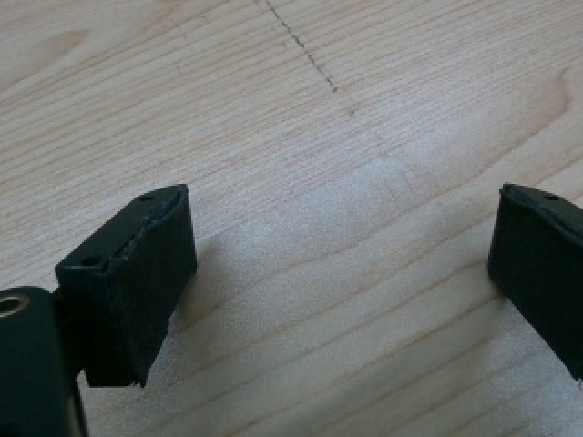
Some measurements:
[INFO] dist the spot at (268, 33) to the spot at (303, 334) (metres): 0.102
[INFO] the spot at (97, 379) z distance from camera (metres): 0.070
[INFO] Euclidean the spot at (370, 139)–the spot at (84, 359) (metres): 0.090
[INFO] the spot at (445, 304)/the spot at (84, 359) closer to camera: spot at (84, 359)
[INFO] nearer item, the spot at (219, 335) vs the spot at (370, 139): spot at (219, 335)
